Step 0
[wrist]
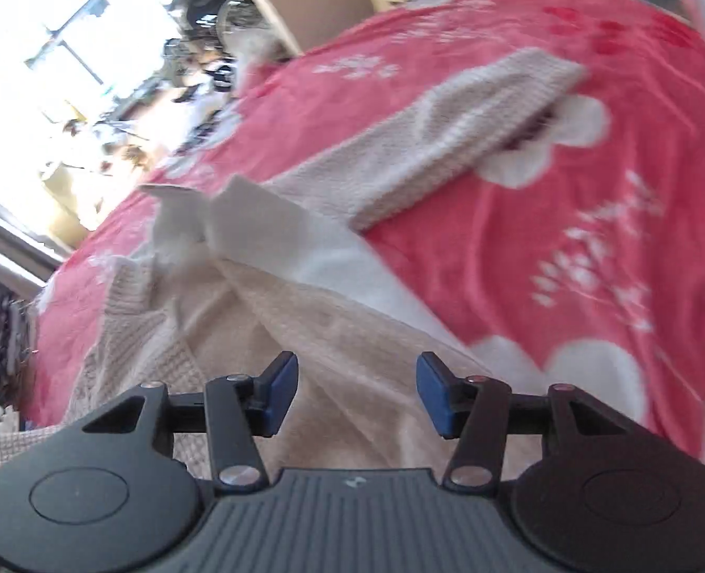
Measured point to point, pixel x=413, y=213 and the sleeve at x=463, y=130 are 12.9 centimetres apart.
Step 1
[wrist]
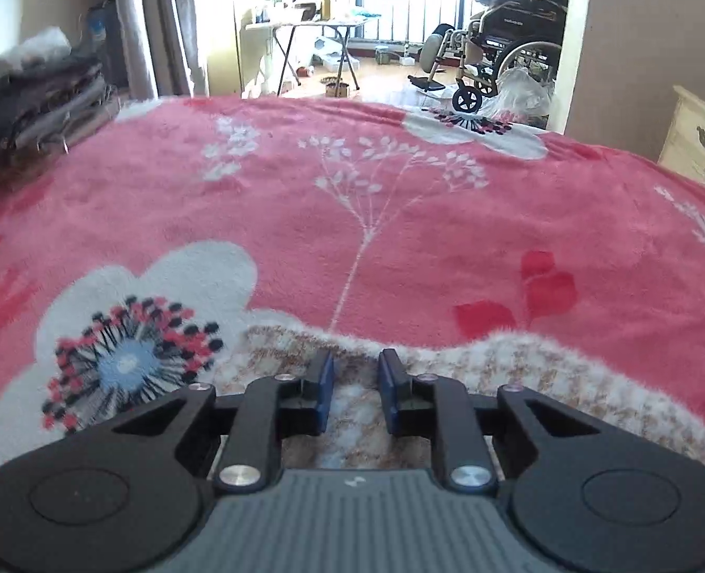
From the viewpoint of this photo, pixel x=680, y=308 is 24.8 centimetres away.
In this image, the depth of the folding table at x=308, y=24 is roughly 161.4 centimetres.
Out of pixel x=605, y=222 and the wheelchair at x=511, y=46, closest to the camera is pixel x=605, y=222.
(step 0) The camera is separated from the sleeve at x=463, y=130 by 44.2 centimetres.
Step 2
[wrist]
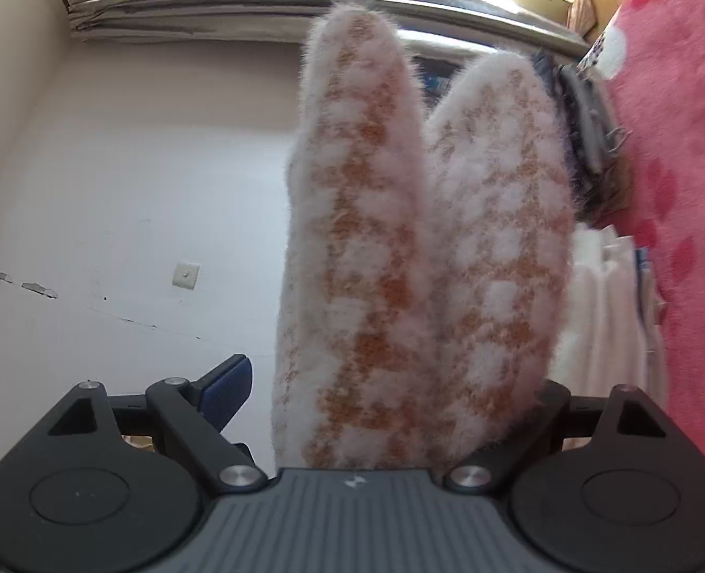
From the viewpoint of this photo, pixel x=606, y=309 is 32.6 centimetres away.
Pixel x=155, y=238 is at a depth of 142.3 centimetres.
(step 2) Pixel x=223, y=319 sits 137.1 centimetres from the camera.
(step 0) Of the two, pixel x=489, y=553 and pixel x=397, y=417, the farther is pixel x=397, y=417.
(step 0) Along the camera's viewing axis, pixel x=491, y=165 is 41.2 centimetres out.
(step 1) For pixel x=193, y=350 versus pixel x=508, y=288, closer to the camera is pixel x=193, y=350.
